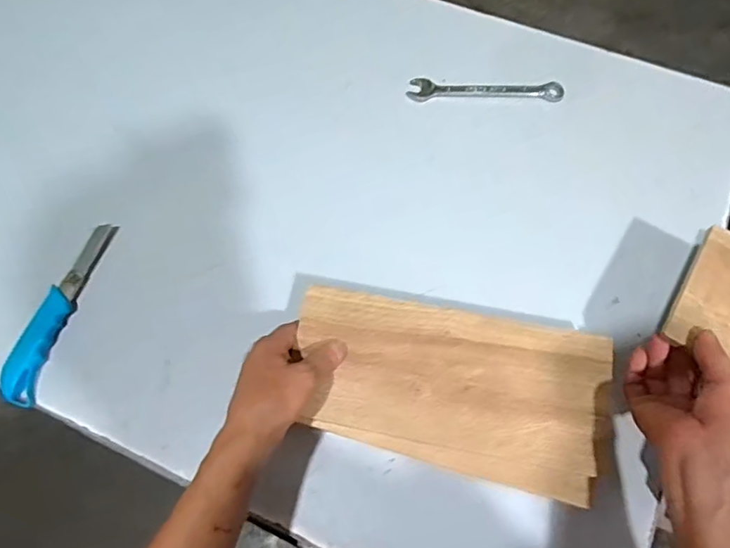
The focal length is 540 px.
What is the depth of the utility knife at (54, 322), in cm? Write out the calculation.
Edge pixels: (98, 225), (12, 405)
True span across the view ≈ 21.9 cm
Span in the image = √((98 - 12)² + (405 - 225)²) = 199 px
Distance from the camera = focal length · true span / span in the image = 540 · 21.9 / 199 = 59.4 cm
